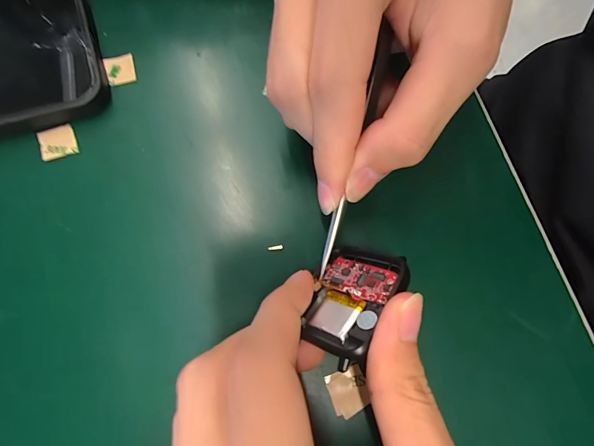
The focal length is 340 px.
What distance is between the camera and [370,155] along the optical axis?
0.125 metres

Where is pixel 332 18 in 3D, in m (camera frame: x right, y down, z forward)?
(0.012, -0.067, 0.110)

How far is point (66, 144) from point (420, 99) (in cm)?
15.6

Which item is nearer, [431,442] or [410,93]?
[431,442]

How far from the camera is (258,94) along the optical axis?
9.30 inches

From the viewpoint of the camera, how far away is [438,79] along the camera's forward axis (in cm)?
11.5

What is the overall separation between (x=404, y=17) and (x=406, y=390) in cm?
12.3

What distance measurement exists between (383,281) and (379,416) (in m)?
0.046

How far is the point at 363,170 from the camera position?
13.0cm

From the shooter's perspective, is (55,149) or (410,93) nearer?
(410,93)

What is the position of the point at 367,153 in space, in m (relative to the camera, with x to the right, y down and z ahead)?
(0.026, -0.026, 0.124)

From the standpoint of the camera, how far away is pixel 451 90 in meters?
0.117

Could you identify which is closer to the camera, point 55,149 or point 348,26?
point 348,26

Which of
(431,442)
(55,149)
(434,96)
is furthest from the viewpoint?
(55,149)

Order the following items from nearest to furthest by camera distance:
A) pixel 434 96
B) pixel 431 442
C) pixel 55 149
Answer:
pixel 431 442 < pixel 434 96 < pixel 55 149

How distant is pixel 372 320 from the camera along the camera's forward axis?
0.381ft

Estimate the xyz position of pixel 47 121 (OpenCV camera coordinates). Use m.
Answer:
(-0.116, -0.047, 0.157)

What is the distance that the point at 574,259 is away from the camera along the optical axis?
251 mm

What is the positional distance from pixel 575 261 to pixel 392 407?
23.6 centimetres

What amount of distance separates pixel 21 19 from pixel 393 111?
0.703 feet

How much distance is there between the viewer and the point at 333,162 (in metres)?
0.125

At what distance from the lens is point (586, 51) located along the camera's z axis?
291 mm

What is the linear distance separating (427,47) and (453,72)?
0.041 ft
